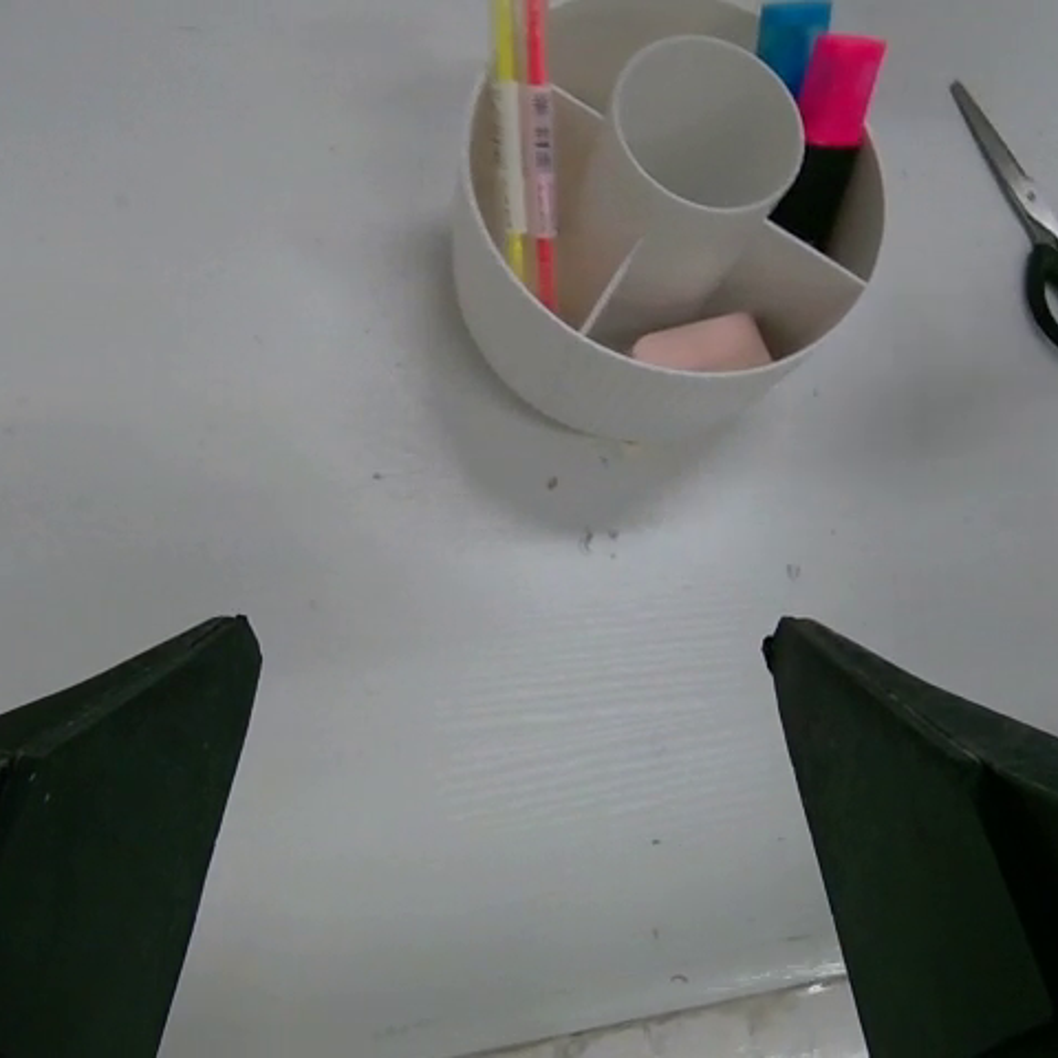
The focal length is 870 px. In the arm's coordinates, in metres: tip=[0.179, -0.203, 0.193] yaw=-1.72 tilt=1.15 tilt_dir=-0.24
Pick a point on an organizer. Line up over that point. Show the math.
Organizer: at (563, 364)
Where the gripper would land: (444, 704)
Error right in the image ≈ 0.032 m
Error up in the image ≈ 0.105 m
Image right, in the arm's axes = (cos(yaw), sin(yaw)) = (cos(-1.72), sin(-1.72)) = (-0.149, -0.989)
Image up, in the arm's axes = (-sin(yaw), cos(yaw)) = (0.989, -0.149)
Move = error right × image right + error up × image up = 0.032 × (-0.149, -0.989) + 0.105 × (0.989, -0.149) = (0.099, -0.047) m
Target = tip + move = (0.179, -0.203) + (0.099, -0.047) = (0.278, -0.250) m
Distance to move = √(0.099² + (-0.047)²) = 0.110 m
Already lined up (within 0.02 m)? 0.110 ≥ 0.02, so no
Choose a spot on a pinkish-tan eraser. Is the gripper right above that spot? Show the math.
Pinkish-tan eraser: at (702, 342)
Where the gripper would land: (444, 704)
Error right in the image ≈ 0.084 m
Error up in the image ≈ 0.121 m
Image right, in the arm's axes = (cos(yaw), sin(yaw)) = (cos(-1.72), sin(-1.72)) = (-0.149, -0.989)
Image up, in the arm's axes = (-sin(yaw), cos(yaw)) = (0.989, -0.149)
Move = error right × image right + error up × image up = 0.084 × (-0.149, -0.989) + 0.121 × (0.989, -0.149) = (0.107, -0.101) m
Target = tip + move = (0.179, -0.203) + (0.107, -0.101) = (0.286, -0.304) m
Distance to move = √(0.107² + (-0.101)²) = 0.147 m
Lined up (within 0.02 m)? 0.147 ≥ 0.02, so no
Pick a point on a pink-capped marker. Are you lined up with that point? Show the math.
Pink-capped marker: at (843, 89)
Where the gripper would land: (444, 704)
Error right in the image ≈ 0.121 m
Error up in the image ≈ 0.194 m
Image right, in the arm's axes = (cos(yaw), sin(yaw)) = (cos(-1.72), sin(-1.72)) = (-0.149, -0.989)
Image up, in the arm's axes = (-sin(yaw), cos(yaw)) = (0.989, -0.149)
Move = error right × image right + error up × image up = 0.121 × (-0.149, -0.989) + 0.194 × (0.989, -0.149) = (0.174, -0.149) m
Target = tip + move = (0.179, -0.203) + (0.174, -0.149) = (0.353, -0.352) m
Distance to move = √(0.174² + (-0.149)²) = 0.229 m
Lined up (within 0.02 m)? 0.229 ≥ 0.02, so no
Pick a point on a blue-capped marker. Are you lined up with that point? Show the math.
Blue-capped marker: at (794, 31)
Where the gripper would land: (444, 704)
Error right in the image ≈ 0.105 m
Error up in the image ≈ 0.213 m
Image right, in the arm's axes = (cos(yaw), sin(yaw)) = (cos(-1.72), sin(-1.72)) = (-0.149, -0.989)
Image up, in the arm's axes = (-sin(yaw), cos(yaw)) = (0.989, -0.149)
Move = error right × image right + error up × image up = 0.105 × (-0.149, -0.989) + 0.213 × (0.989, -0.149) = (0.195, -0.136) m
Target = tip + move = (0.179, -0.203) + (0.195, -0.136) = (0.374, -0.339) m
Distance to move = √(0.195² + (-0.136)²) = 0.238 m
Lined up (within 0.02 m)? 0.238 ≥ 0.02, so no
